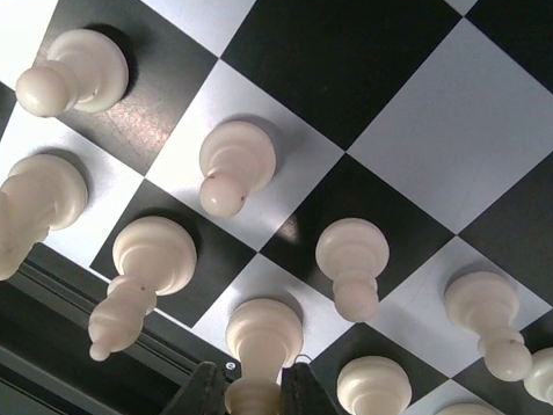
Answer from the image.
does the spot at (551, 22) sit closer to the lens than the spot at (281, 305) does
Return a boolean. true
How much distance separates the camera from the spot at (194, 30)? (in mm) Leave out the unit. 87
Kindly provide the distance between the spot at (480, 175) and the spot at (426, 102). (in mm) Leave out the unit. 20
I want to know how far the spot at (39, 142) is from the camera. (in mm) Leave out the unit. 100
